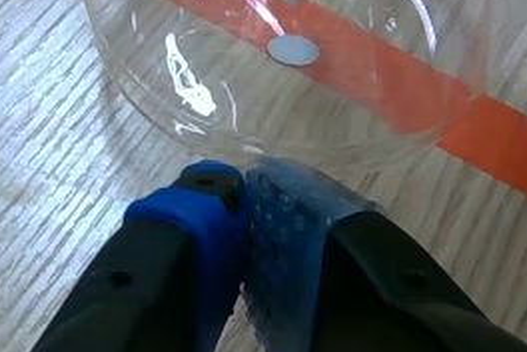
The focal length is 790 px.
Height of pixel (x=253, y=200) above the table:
2 in
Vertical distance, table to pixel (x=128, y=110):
0 in
